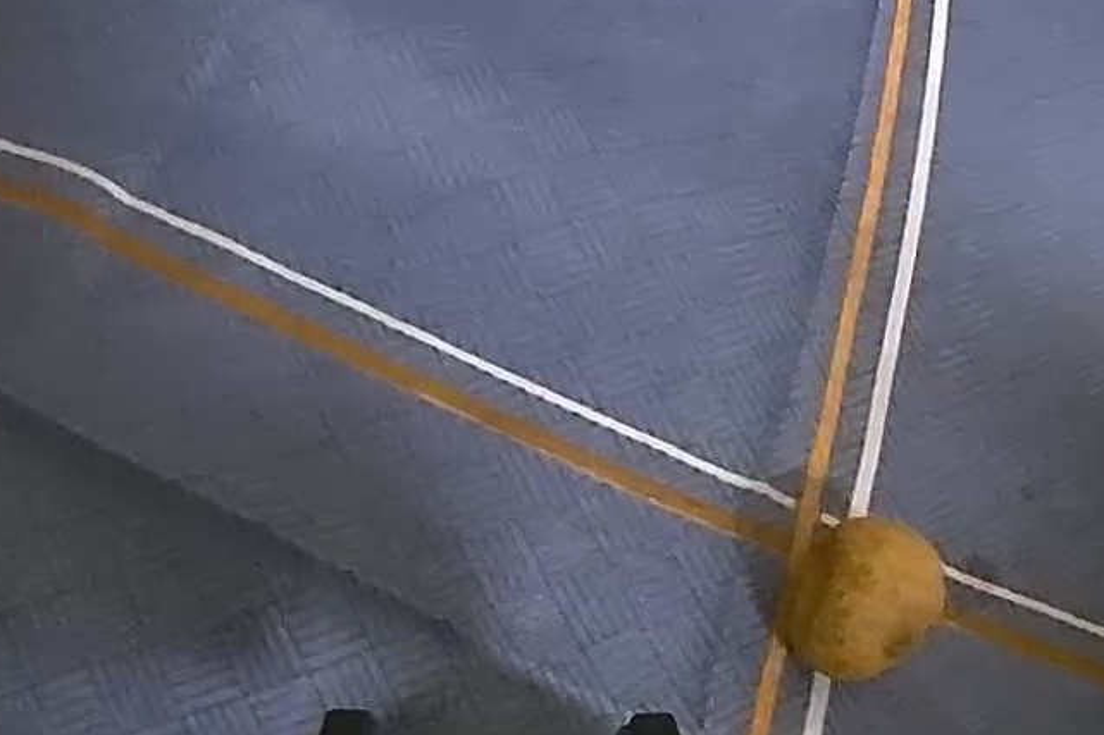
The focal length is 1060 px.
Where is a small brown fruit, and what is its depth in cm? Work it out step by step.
Pixel: (862, 596)
Opposite edges: (819, 671), (910, 528)
Apparent span = sqrt((910 - 819)^2 + (671 - 528)^2) = 169 px
Real span ≈ 2.6 cm
Distance from the camera = focal length * real span / apparent span = 1060 * 2.6 / 169 = 16.3 cm
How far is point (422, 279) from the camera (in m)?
0.174
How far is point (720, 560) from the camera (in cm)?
16.9
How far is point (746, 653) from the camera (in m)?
0.165
